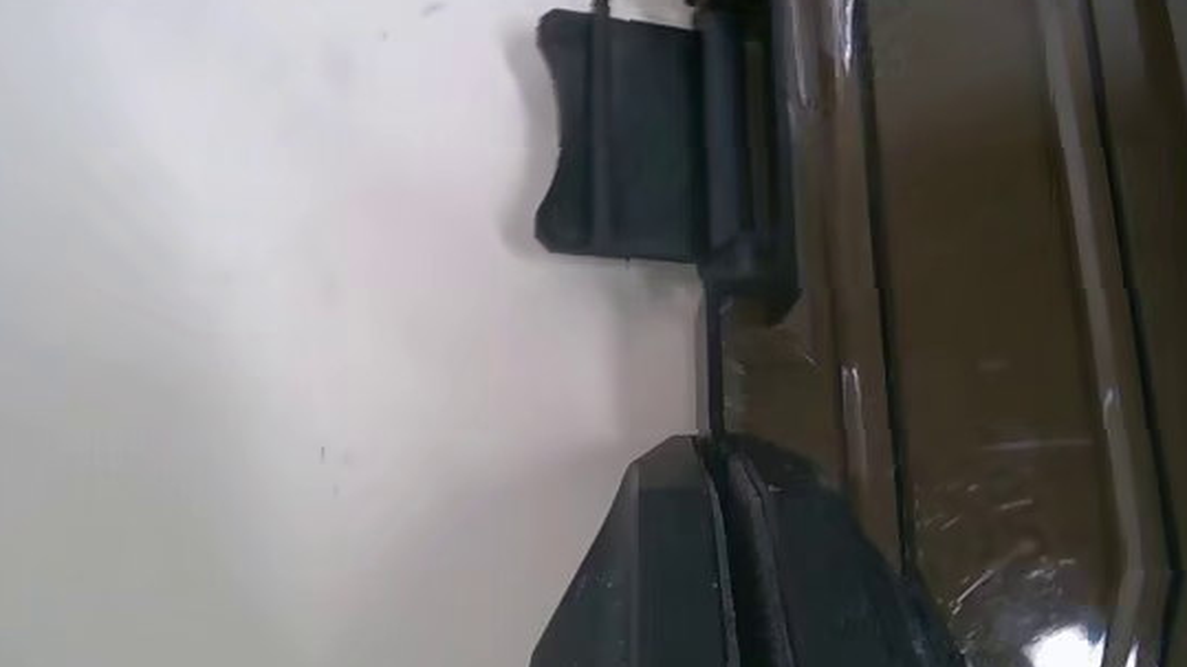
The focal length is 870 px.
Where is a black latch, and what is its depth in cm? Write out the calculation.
Pixel: (677, 157)
Opposite edges: (559, 135), (785, 123)
Span in pixels = √((785 − 559)² + (135 − 123)²) = 226 px
Physical span ≈ 2.8 cm
Depth = focal length × physical span / span in pixels = 870 × 2.8 / 226 = 10.8 cm
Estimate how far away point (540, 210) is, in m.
0.110
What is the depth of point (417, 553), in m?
0.099
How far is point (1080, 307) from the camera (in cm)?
10.9
